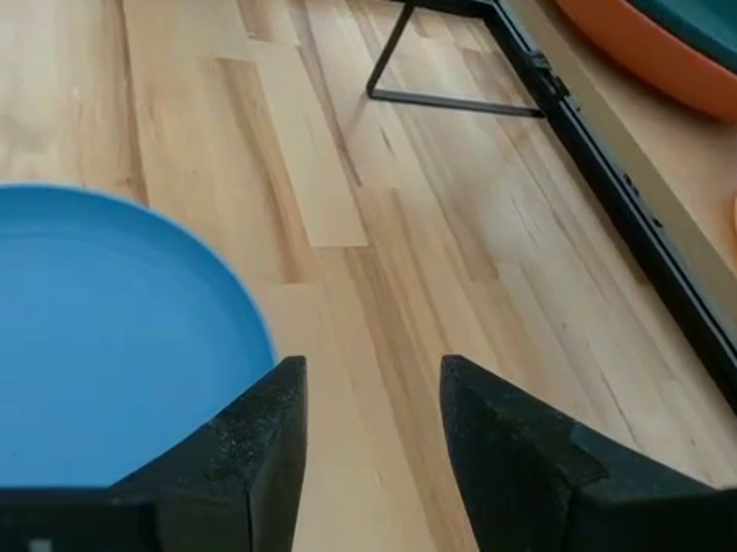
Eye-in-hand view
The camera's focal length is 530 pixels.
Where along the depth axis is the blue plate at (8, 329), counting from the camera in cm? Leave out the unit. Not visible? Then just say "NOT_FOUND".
22.6
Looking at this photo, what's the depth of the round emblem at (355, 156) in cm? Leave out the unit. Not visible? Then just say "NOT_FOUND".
NOT_FOUND
